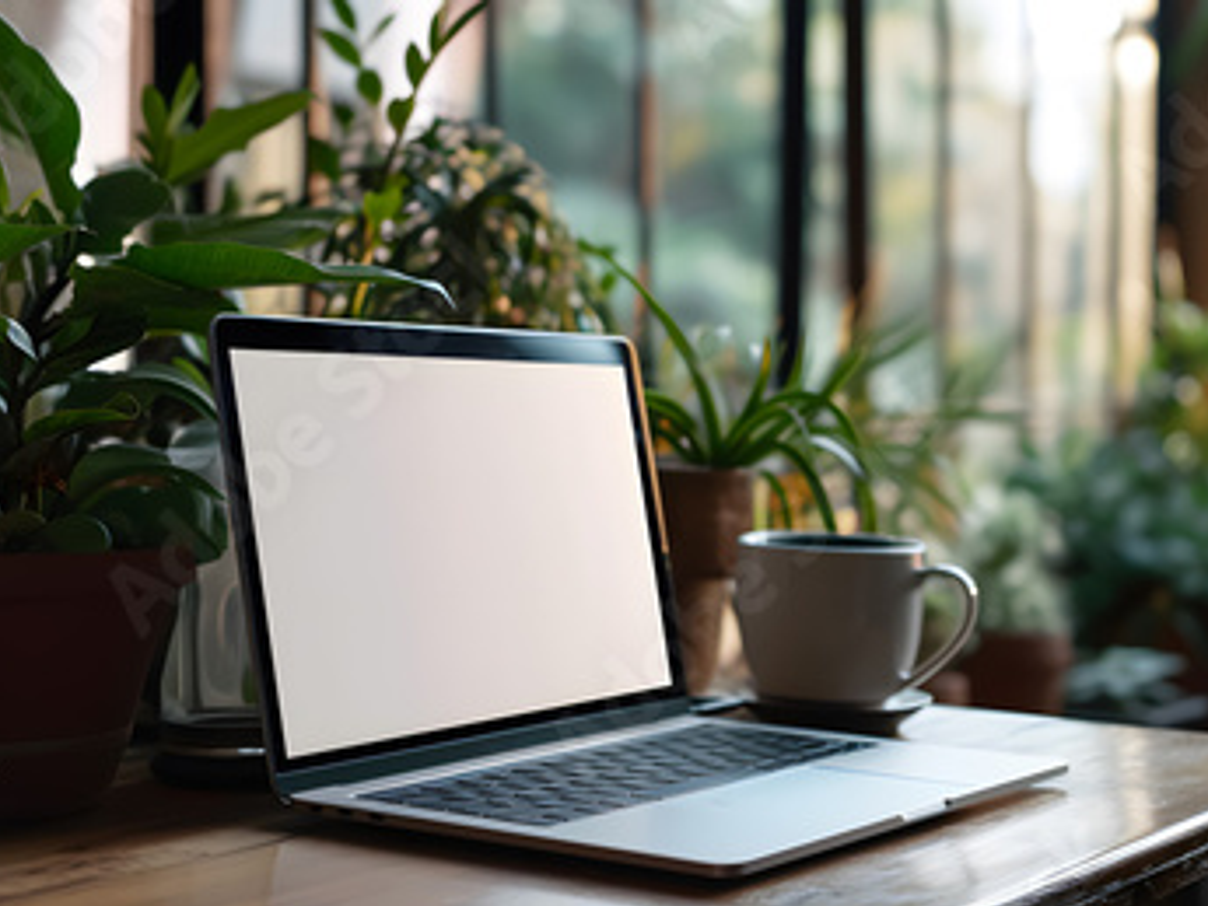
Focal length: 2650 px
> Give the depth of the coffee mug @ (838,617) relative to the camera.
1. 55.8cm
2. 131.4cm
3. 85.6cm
2
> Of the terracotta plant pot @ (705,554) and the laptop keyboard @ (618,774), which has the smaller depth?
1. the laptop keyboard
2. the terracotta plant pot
1
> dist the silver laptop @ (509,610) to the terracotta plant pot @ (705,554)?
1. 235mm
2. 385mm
1
